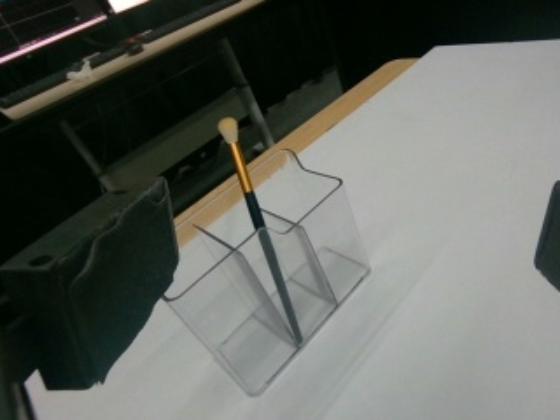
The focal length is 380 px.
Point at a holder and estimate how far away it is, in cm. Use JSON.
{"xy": [224, 296], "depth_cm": 20.4}
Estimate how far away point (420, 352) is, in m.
0.23
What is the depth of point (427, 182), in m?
0.36
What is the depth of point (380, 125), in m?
0.49
